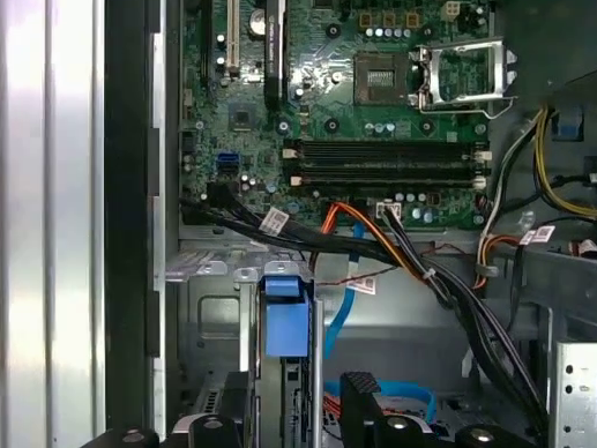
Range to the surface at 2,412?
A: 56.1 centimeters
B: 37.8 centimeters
B

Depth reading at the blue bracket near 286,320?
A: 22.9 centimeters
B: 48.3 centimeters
A

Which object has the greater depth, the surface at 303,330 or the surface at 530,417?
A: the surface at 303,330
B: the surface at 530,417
B

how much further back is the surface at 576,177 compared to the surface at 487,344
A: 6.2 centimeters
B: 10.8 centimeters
B

